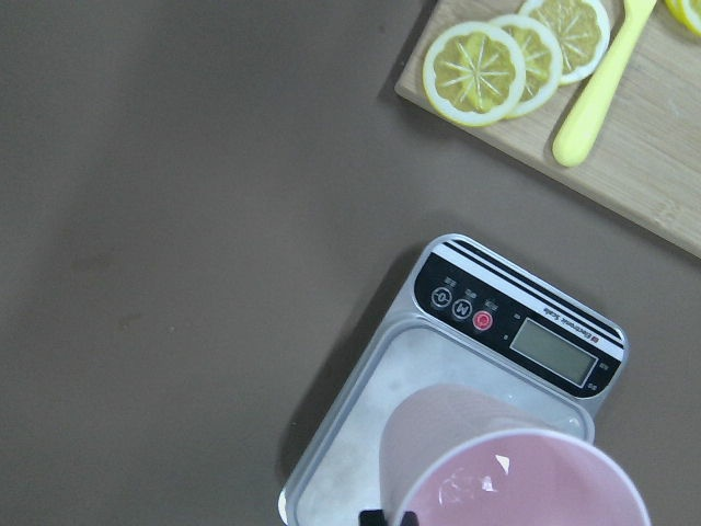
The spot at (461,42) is 2.4cm above the tabletop.
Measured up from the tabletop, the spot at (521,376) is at 3.8cm.
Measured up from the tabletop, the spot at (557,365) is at 2.2cm.
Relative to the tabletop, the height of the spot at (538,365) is 2.2cm.
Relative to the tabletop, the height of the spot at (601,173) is 1.5cm.
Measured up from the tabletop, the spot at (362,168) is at 0.0cm.
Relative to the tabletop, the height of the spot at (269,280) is 0.0cm.
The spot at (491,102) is 2.4cm above the tabletop.
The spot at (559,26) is 1.9cm above the tabletop.
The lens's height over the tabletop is 31.5cm.
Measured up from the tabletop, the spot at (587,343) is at 2.1cm.
